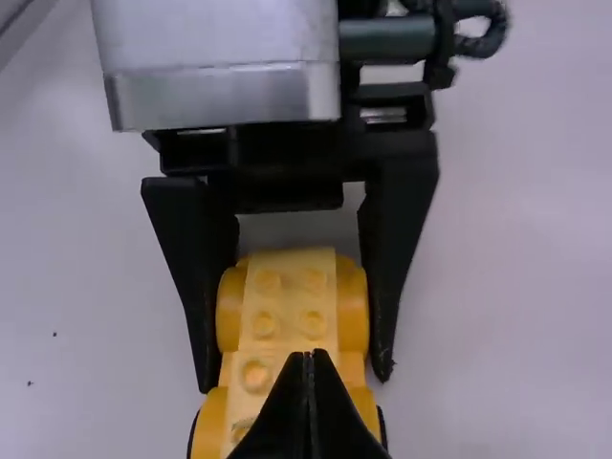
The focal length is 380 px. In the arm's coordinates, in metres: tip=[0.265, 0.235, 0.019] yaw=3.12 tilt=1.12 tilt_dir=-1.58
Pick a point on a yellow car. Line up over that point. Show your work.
Yellow car: at (288, 316)
Spot straight below the gripper: (312, 422)
Gap right in the picture ≈ -0.008 m
Gap up in the picture ≈ 0.025 m
Picture right, in the arm's axes = (cos(yaw), sin(yaw)) = (cos(3.12), sin(3.12)) = (-1.000, 0.022)
Picture up, in the arm's axes = (-sin(yaw), cos(yaw)) = (-0.022, -1.000)
Move = gap right * picture right + gap up * picture up = -0.008 * (-1.000, 0.022) + 0.025 * (-0.022, -1.000) = (0.007, -0.025) m
Goal = tip + move = (0.265, 0.235) + (0.007, -0.025) = (0.272, 0.210) m
Distance to move = sqrt(0.007^2 + (-0.025)^2) = 0.026 m
Lined up before moving (within 0.02 m)? 0.026 >= 0.02, so no
